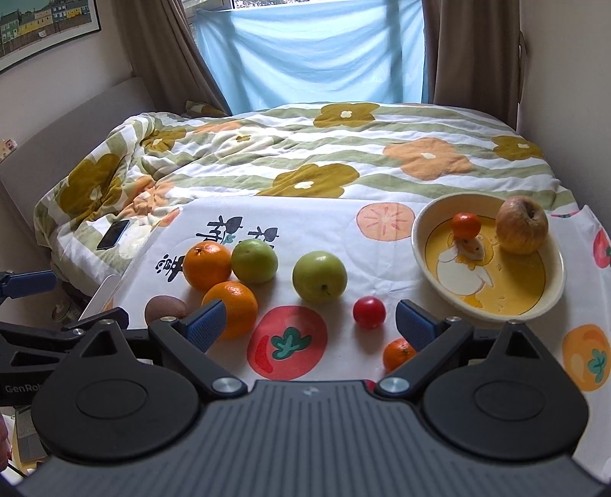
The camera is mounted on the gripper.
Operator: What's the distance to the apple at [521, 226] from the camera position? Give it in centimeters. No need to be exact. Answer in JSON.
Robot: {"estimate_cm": 25}
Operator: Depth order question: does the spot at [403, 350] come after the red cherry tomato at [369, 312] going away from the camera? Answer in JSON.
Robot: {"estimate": false}
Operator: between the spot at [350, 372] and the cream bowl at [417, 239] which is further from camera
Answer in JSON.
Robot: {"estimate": "cream bowl at [417, 239]"}
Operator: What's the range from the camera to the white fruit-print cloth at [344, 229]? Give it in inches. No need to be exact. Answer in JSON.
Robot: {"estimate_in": 14}
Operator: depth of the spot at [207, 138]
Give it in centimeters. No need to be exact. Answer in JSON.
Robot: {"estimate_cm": 111}
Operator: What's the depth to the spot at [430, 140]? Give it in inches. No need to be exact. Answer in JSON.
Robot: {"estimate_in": 35}
